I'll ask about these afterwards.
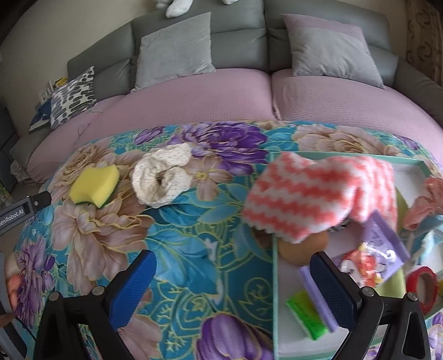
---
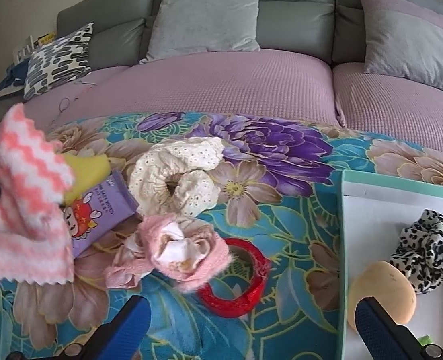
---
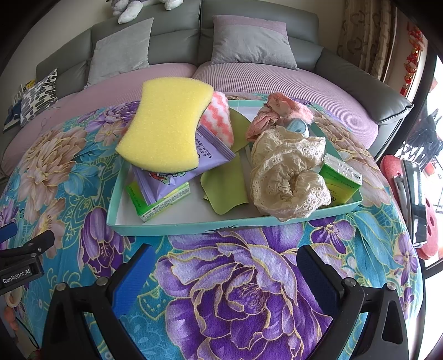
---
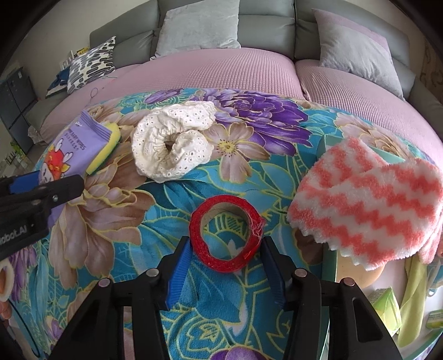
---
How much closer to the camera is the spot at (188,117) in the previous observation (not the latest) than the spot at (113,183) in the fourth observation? 2.8 cm
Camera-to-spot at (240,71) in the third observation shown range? 48.7 cm
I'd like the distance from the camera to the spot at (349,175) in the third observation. 13.1 cm
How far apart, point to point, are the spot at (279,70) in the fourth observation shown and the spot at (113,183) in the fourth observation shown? 45.1 cm
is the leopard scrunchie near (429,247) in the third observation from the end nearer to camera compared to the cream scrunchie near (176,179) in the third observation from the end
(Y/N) Y
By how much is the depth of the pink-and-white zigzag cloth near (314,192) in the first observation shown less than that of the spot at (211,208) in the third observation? 5.2 cm
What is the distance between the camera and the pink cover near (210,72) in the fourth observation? 32.3 cm
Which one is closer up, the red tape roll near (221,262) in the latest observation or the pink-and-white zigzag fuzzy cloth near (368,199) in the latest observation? The pink-and-white zigzag fuzzy cloth
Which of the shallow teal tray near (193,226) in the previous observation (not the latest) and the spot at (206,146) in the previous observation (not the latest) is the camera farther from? The spot at (206,146) in the previous observation (not the latest)
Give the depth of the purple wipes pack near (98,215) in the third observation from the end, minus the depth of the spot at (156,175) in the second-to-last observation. 5.3 cm
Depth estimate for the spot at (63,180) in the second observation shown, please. 11.7 cm
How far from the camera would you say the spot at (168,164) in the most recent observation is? 15.6 cm
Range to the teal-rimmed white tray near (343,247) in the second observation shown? 14.8 cm
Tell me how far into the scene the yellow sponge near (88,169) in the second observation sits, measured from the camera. 25.3 cm
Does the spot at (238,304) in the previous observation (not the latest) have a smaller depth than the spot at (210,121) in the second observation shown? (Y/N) Y
